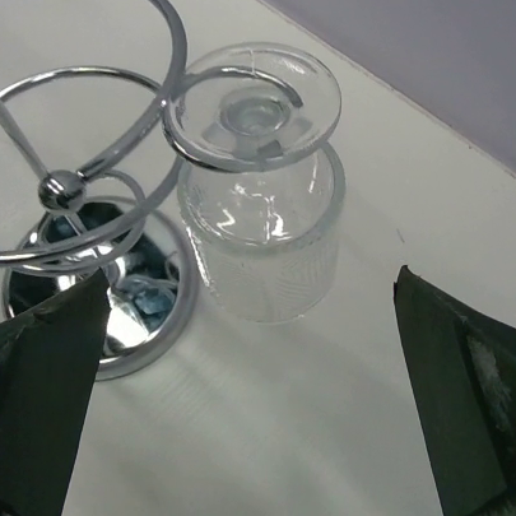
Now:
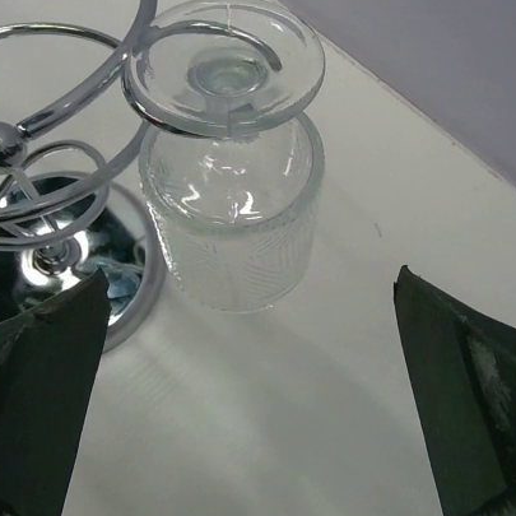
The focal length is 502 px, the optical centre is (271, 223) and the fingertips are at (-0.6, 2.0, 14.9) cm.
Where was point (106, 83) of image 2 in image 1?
[149, 128]
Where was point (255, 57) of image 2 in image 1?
[279, 97]
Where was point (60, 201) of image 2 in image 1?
[108, 234]
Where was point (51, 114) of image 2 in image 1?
[104, 160]
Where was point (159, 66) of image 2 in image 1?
[194, 109]
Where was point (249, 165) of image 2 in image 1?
[277, 191]
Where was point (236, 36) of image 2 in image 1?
[260, 78]
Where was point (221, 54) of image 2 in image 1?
[247, 94]
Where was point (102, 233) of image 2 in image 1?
[138, 253]
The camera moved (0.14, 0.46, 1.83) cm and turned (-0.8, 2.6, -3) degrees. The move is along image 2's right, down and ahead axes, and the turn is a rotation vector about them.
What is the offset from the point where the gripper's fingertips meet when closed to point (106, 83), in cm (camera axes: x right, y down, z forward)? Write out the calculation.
Match in image 1: (149, 128)
Lens distortion: small
Corrected for the turn = (149, 128) rotated by (0.8, -2.6, 3) degrees = (130, 113)
Disparity in y = 113 - 83 = 30 px
Pixels from centre = 113 - 223 = -110 px
Depth = (focal length * move down - pixels from centre * move ahead) / disparity = (502 * 0.46 - (-110) * 1.83) / 30 = (230.92 - (-201.3)) / 30 = 432.22 / 30 = 14.4 cm
Right of the camera = (x - centre x) * depth / focal length = (106 - 271) * 14.4 / 502 = -4.7 cm
Down from the camera = (y - centre y) * depth / focal length = (83 - 223) * 14.4 / 502 = -4.0 cm
From the fingertips = (right, down, depth) - fingertips = (-4.7, -4.0, 14.4) - (-0.6, 2.0, 14.9) = (-4.1, -6.0, -0.5) cm
Would the fingertips close on that exact spot? no
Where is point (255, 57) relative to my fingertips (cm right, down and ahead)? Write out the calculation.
Match in image 1: (279, 97)
Lens distortion: small
Corrected for the turn = (279, 97) rotated by (0.8, -2.6, 3) degrees = (263, 90)
Disparity in y = 90 - 57 = 33 px
Pixels from centre = 90 - 223 = -133 px
Depth = (focal length * move down - pixels from centre * move ahead) / disparity = (502 * 0.46 - (-133) * 1.83) / 33 = (230.92 - (-243.39)) / 33 = 474.31 / 33 = 14.4 cm
Right of the camera = (x - centre x) * depth / focal length = (255 - 271) * 14.4 / 502 = -0.5 cm
Down from the camera = (y - centre y) * depth / focal length = (57 - 223) * 14.4 / 502 = -4.8 cm
From the fingertips = (right, down, depth) - fingertips = (-0.5, -4.8, 14.4) - (-0.6, 2.0, 14.9) = (0.1, -6.8, -0.5) cm
Would the fingertips close on that exact spot? no
